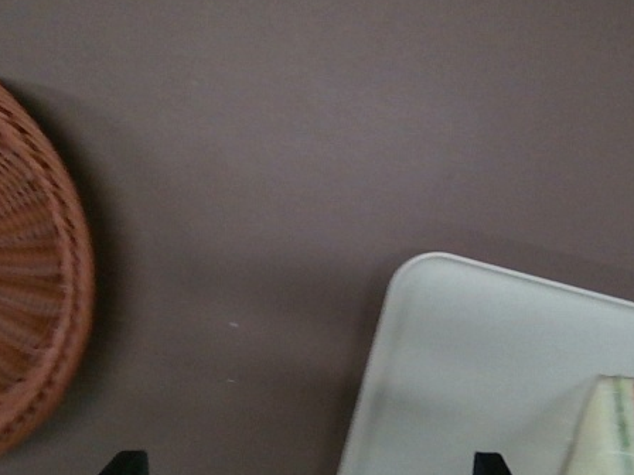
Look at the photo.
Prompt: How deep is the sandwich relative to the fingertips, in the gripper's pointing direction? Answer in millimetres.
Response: The sandwich: 163 millimeters.

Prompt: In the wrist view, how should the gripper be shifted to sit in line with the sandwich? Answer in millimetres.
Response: 183 millimeters to the right and 90 millimeters down to line up with the sandwich.

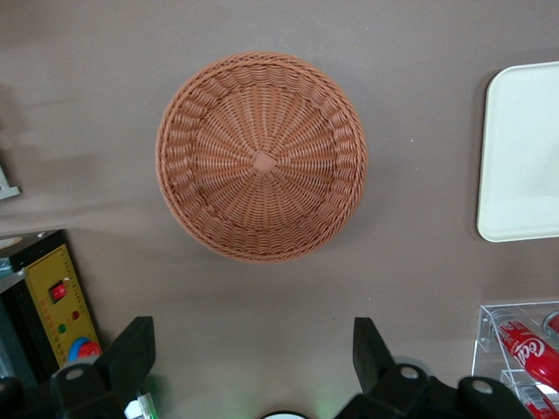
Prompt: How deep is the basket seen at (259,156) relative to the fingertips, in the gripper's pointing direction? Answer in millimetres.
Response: The basket seen at (259,156): 361 millimeters.

